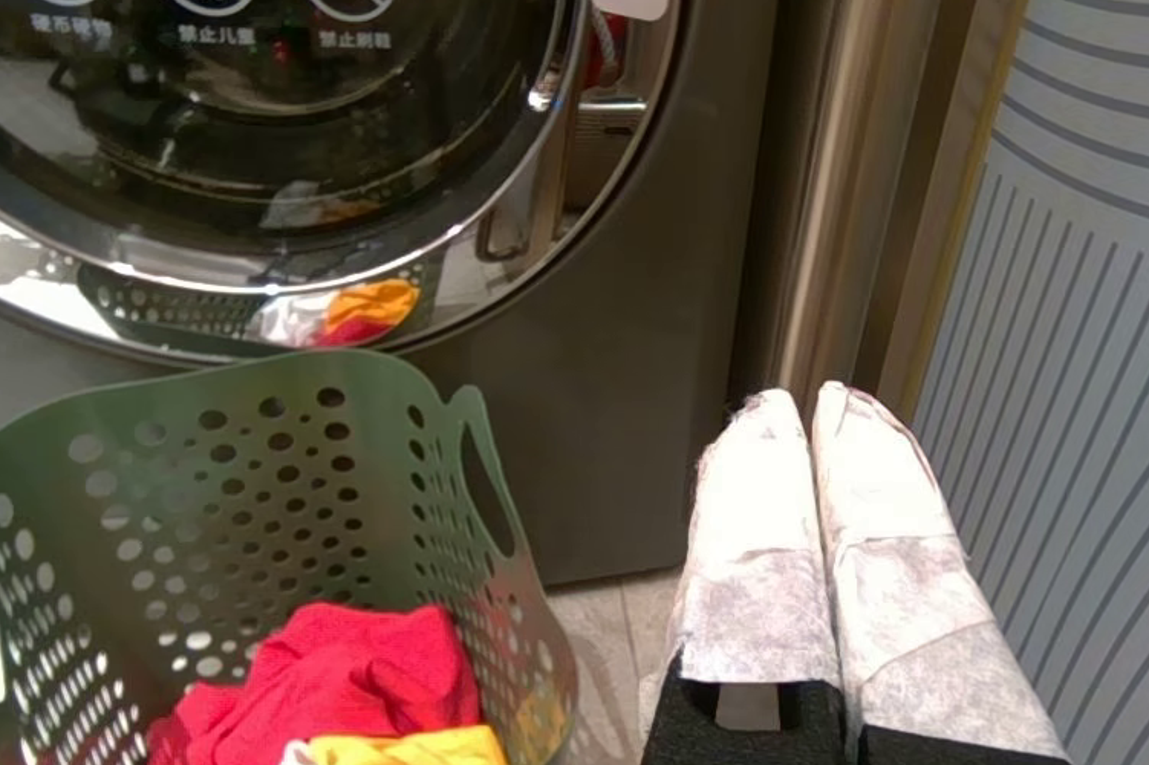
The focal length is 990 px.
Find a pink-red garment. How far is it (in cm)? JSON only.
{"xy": [358, 672], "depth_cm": 66.6}
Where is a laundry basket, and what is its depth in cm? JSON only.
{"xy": [202, 499], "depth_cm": 70.8}
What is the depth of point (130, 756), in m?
0.667
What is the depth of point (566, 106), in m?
0.630
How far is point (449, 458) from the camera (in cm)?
66.6
